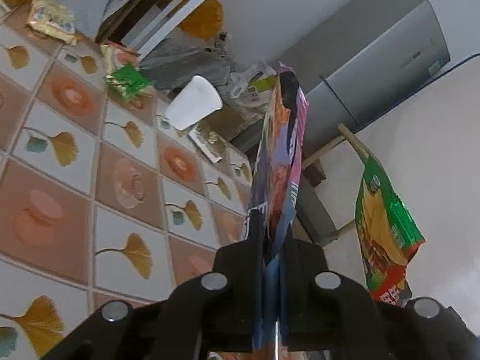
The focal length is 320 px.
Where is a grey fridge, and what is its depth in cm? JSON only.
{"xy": [372, 66], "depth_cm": 188.3}
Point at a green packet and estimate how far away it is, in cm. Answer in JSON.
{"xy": [128, 79], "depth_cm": 44.6}
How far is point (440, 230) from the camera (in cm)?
132.6
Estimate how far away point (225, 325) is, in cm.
6.4
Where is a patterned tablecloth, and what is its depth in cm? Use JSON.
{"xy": [7, 158], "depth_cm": 21.7}
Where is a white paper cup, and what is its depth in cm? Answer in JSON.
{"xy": [195, 103], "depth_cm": 53.4}
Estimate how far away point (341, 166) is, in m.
1.919
